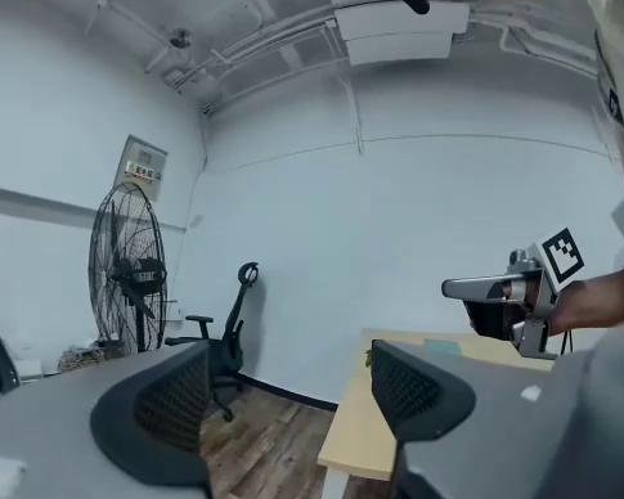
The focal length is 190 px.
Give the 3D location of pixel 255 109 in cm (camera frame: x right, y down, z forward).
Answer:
(-57.0, -149.8, 175.5)

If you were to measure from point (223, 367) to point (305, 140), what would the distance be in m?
1.836

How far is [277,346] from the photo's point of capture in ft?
4.712

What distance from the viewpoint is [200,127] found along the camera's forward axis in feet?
6.001

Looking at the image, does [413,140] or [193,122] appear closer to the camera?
[413,140]

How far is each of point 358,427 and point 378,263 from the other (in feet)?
3.331

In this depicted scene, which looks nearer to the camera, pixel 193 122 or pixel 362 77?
pixel 362 77

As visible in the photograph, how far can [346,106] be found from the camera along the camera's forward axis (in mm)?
1447

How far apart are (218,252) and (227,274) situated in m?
0.242

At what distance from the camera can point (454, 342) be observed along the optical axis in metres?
0.793

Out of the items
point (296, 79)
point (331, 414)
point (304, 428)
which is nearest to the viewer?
point (304, 428)

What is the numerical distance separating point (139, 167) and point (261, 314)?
5.651 feet

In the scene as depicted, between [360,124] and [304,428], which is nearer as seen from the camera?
[304,428]

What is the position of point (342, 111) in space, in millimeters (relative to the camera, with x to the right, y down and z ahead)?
(284, -1172, 1455)

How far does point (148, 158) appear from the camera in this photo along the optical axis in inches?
52.87

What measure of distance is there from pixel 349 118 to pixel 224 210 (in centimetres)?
139.0

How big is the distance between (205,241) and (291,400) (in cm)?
167.7

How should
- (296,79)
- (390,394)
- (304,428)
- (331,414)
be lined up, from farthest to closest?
(296,79) > (331,414) > (304,428) > (390,394)

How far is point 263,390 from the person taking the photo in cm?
142.9

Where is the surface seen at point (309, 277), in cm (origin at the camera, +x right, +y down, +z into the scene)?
(-1.7, 20.2, 140.7)

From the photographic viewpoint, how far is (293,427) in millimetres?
1036

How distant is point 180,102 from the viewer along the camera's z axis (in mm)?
1543

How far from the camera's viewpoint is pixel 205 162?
6.346 feet
